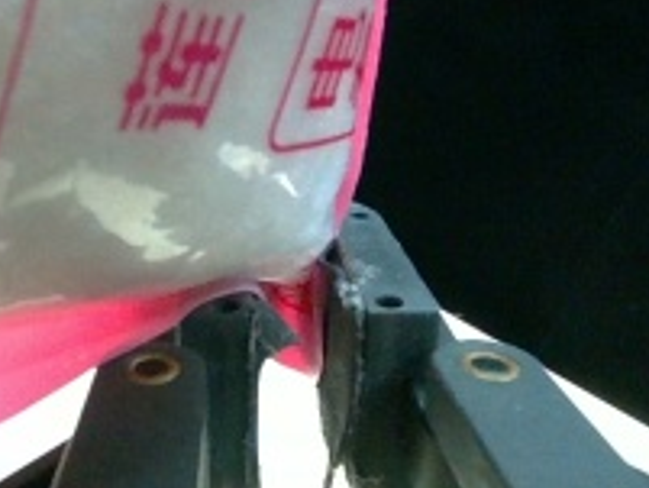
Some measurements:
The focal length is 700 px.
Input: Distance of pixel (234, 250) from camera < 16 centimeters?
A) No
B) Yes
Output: B
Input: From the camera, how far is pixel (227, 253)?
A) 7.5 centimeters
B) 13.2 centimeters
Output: A
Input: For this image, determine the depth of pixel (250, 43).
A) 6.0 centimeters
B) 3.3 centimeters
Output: A
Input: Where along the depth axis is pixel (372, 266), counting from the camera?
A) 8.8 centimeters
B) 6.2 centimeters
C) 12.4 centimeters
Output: A
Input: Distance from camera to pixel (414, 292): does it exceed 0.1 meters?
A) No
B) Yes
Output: A
